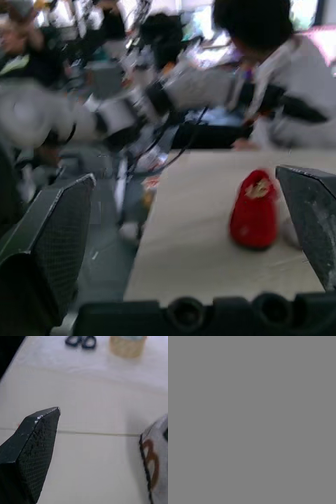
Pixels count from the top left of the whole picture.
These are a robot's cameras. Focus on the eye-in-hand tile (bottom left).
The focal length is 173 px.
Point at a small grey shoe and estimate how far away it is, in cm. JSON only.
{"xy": [166, 462], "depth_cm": 20.1}
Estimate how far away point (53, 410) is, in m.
0.089
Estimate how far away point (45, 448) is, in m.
0.078
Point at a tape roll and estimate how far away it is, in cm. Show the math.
Location: (127, 340)
Endpoints: (109, 337), (143, 346)
Size in the image = √((143 − 109)² + (346 − 337)²) = 35 px
Physical size ≈ 8.6 cm
Depth = focal length × physical size ÷ size in the image = 173 × 8.6 ÷ 35 = 42.5 cm
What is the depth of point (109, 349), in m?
0.444
